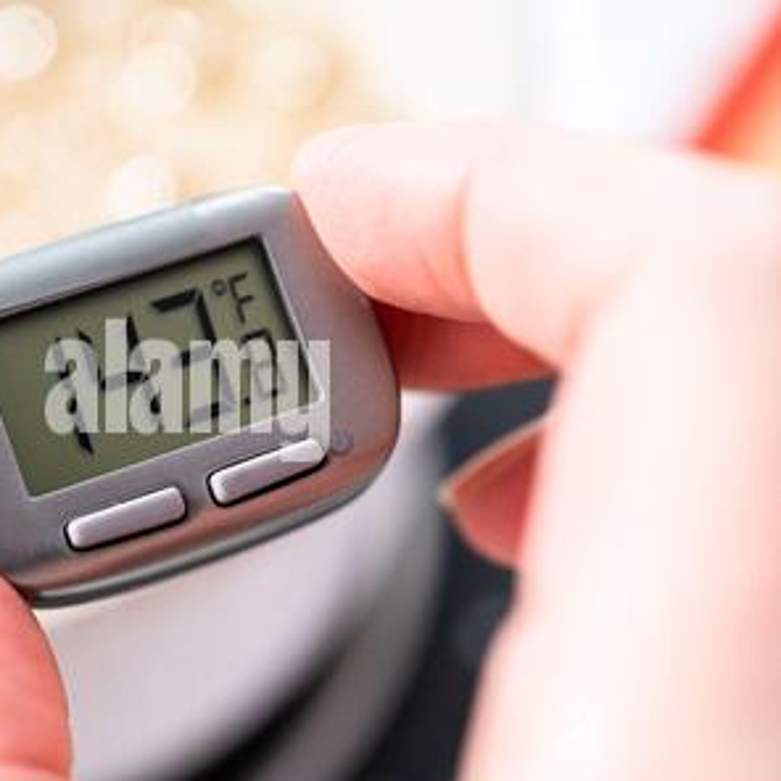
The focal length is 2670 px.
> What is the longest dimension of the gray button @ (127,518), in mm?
about 13 mm
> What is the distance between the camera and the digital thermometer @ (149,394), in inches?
about 11.5 in
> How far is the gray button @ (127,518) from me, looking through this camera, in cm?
about 28.6 cm
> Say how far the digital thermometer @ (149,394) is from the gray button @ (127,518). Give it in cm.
about 1.5 cm
